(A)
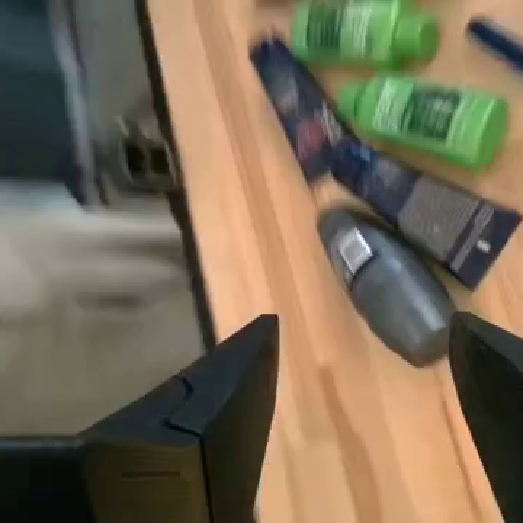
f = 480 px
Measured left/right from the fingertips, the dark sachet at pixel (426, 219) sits 3.9cm right.
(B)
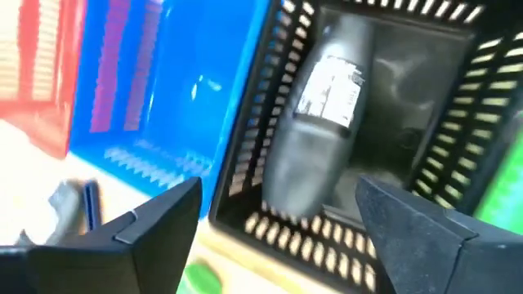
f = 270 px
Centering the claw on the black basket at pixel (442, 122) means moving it 9.1cm right and 1.6cm up.
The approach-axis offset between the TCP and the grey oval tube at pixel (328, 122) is 3.6cm.
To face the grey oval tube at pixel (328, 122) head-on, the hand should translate 2.4cm right and 1.9cm up.
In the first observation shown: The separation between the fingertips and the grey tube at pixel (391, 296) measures 12.7cm.
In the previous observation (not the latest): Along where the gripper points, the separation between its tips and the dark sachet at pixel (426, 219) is 14.2cm.
